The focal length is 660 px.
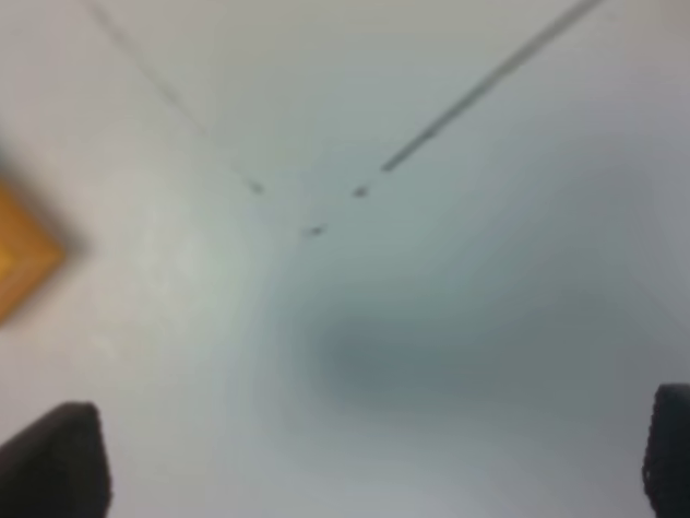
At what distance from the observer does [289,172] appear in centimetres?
22.9

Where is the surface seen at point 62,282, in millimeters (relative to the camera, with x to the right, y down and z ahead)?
(-97, 8, 230)

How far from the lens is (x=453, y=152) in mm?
231

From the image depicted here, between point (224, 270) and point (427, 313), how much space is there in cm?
7.3

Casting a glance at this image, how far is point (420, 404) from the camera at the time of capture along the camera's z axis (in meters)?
0.24

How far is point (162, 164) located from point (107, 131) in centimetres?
2.1

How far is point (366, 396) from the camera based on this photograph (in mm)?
236

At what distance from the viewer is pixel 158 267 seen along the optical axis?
0.756ft

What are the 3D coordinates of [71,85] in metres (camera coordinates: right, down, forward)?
(-0.091, -0.058, 0.224)

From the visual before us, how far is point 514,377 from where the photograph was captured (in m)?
0.24

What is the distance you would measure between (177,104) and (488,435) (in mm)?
158

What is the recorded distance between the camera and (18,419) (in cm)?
23.3

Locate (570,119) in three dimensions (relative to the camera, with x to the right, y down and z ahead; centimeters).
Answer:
(7.8, -4.8, 23.1)

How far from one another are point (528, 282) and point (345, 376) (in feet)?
0.24

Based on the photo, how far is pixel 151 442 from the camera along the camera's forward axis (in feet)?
0.77

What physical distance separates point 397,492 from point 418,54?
0.15m

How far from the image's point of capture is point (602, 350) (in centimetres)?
23.8

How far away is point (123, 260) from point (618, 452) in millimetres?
187
